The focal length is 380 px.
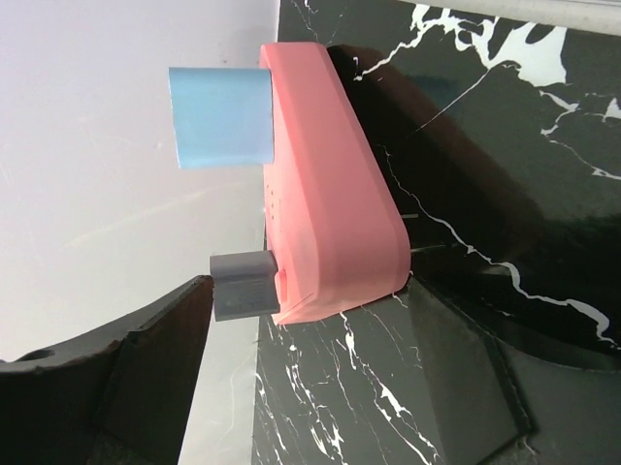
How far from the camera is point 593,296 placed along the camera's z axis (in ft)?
0.303

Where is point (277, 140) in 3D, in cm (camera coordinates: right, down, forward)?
(-1.5, -4.0, 15.7)

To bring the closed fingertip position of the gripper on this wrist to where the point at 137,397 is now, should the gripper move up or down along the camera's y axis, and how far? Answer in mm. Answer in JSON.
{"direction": "down", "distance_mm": 18}

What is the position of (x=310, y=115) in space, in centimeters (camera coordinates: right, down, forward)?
(-0.2, -4.5, 14.0)

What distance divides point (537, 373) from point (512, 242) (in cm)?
5.4

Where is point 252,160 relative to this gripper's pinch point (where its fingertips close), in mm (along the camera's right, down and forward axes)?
(-25, -53, 19)

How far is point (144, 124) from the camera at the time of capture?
0.781 feet

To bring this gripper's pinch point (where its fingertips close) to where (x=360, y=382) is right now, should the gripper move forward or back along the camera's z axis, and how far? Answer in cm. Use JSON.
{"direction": "forward", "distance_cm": 5.9}

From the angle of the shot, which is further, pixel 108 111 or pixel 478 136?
pixel 108 111

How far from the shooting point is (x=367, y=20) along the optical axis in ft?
0.516

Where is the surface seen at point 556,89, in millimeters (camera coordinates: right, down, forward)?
(60, -37, 93)

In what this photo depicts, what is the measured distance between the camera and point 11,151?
0.702ft

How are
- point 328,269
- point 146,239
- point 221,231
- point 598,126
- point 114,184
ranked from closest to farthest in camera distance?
1. point 598,126
2. point 328,269
3. point 114,184
4. point 146,239
5. point 221,231

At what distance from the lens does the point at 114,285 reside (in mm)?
291

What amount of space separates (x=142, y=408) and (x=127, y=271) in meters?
0.226

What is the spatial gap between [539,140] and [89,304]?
12.24 inches

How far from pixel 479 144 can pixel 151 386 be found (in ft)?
0.377

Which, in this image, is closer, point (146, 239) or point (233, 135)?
point (233, 135)

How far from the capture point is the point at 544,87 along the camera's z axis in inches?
3.77

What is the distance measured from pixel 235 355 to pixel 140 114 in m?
0.263

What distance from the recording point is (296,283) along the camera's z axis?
145 mm

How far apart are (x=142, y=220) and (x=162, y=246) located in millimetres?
28

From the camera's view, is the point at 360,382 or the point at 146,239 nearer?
the point at 360,382

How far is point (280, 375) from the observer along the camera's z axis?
1.122ft

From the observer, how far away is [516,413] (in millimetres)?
72

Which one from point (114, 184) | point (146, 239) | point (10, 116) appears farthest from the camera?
point (146, 239)

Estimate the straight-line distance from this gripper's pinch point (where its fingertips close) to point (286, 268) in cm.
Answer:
2.0
